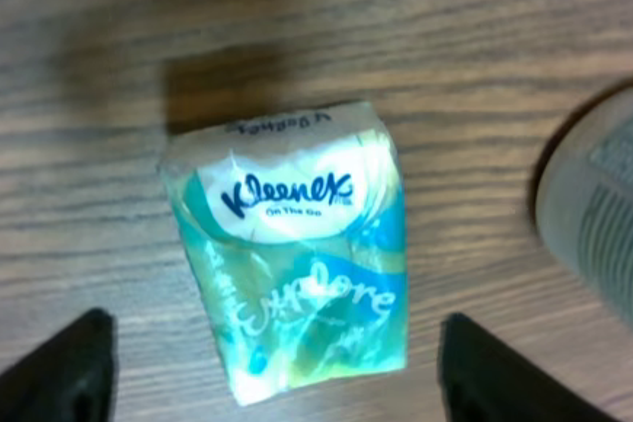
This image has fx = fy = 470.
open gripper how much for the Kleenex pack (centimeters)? Roughly 5.0 cm
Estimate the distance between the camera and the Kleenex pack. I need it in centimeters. Roughly 10.3 cm
